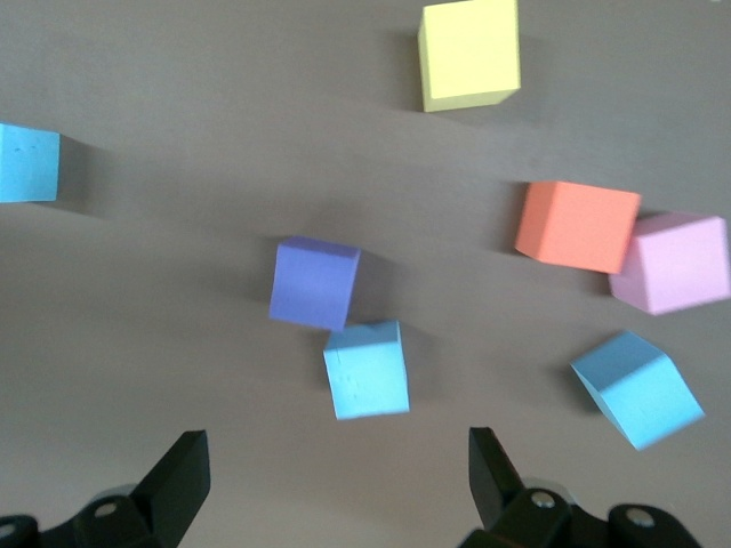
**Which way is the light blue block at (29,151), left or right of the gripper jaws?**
Left.

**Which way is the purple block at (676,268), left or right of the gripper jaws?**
Right.

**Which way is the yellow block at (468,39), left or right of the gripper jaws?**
Right.

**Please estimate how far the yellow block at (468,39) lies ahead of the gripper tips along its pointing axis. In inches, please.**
Around 6.2in.

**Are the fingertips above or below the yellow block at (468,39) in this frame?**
Below.

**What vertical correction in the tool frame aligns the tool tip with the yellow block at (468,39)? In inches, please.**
8.0in up.

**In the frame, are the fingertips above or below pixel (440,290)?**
Below.

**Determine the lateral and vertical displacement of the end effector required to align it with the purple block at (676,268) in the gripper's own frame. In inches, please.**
9.6in to the right, 1.8in up.

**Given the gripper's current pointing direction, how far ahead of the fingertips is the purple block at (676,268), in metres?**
Around 0.168m.

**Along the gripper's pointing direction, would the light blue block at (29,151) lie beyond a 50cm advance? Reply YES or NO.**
NO.

